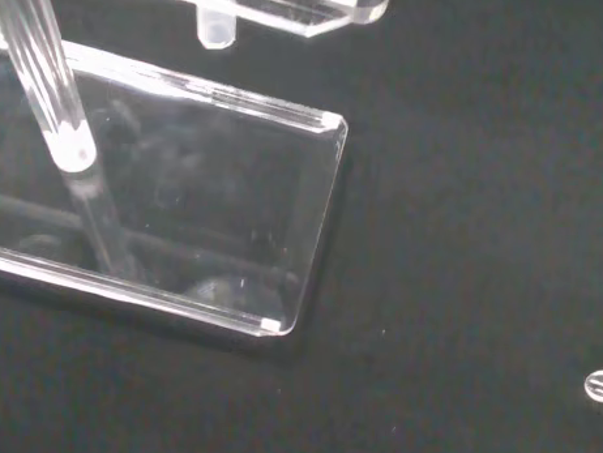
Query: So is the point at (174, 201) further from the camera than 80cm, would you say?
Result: No
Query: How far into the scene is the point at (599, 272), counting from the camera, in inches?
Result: I'd say 12.5in.
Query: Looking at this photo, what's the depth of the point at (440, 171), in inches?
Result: 12.9in.
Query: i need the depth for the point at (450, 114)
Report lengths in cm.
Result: That's 34.0cm.
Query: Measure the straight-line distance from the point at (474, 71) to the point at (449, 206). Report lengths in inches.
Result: They're about 2.7in apart.
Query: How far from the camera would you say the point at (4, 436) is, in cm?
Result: Its depth is about 27.4cm.
